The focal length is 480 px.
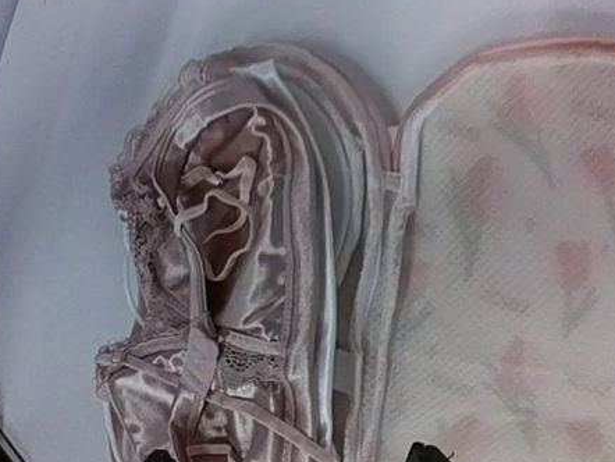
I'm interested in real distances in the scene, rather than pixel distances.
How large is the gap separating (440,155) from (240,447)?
0.172m

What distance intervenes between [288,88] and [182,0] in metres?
0.164

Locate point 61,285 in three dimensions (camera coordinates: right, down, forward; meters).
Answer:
(-0.217, 0.049, 0.383)

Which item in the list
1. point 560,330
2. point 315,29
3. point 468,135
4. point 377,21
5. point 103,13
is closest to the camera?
point 560,330

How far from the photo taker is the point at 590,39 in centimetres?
18.2

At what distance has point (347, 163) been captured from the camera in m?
0.219

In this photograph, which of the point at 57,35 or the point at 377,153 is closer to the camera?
the point at 377,153

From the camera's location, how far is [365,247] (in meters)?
0.216

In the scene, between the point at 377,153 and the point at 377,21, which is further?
the point at 377,21

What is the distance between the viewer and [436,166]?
22.2 centimetres

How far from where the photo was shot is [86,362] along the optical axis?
0.360m

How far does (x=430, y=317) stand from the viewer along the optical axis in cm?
22.0

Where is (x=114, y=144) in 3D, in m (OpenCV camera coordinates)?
(-0.151, -0.069, 0.351)

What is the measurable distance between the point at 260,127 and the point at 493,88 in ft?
0.363

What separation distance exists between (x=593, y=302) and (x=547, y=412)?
0.176 ft

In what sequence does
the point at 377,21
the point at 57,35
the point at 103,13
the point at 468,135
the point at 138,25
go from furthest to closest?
the point at 57,35 → the point at 103,13 → the point at 138,25 → the point at 377,21 → the point at 468,135

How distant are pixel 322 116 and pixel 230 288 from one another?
9.1 cm

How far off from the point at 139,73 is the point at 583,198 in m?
0.314

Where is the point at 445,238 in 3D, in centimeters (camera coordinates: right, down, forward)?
(6.5, 0.4, 21.8)

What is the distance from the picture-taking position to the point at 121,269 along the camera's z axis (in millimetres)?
337

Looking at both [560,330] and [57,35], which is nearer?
[560,330]

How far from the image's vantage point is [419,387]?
0.219m

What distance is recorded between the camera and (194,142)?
0.243m
